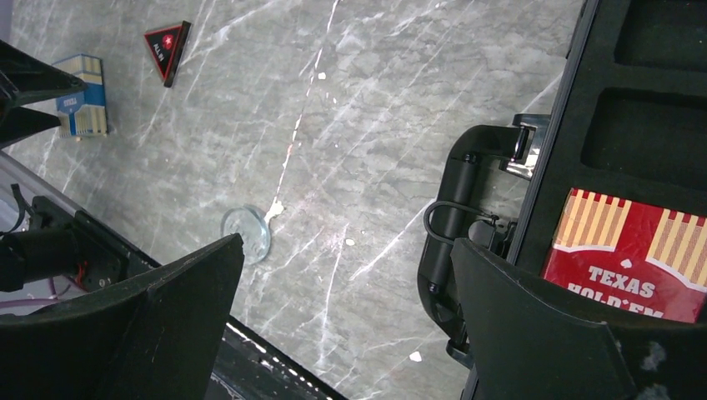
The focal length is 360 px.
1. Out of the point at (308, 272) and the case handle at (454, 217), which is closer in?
The closer one is the case handle at (454, 217).
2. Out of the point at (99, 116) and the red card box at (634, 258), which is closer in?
The closer one is the red card box at (634, 258).
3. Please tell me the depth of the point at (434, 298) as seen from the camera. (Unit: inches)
Maybe 9.9in.
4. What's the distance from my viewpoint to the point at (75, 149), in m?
The depth is 0.465m.
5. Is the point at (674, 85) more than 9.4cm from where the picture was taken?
yep
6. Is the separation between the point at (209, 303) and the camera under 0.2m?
yep
